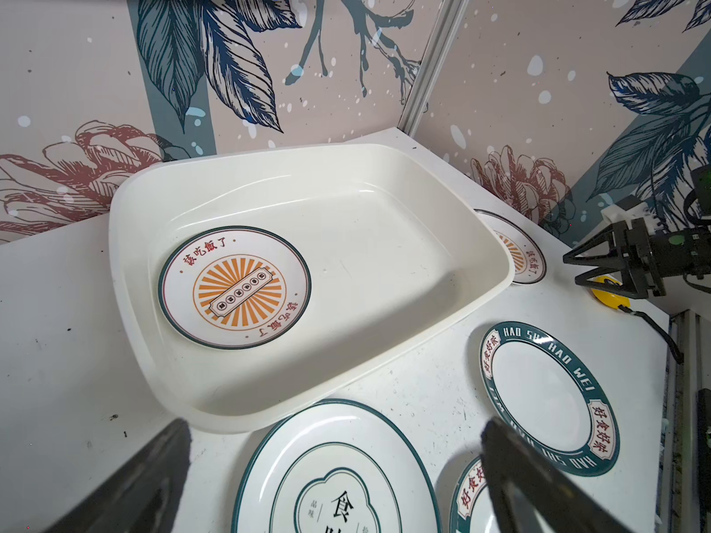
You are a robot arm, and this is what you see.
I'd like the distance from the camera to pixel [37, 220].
35.1cm

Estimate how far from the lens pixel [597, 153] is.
63.0cm

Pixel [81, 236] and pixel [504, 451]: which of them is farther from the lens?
pixel [81, 236]

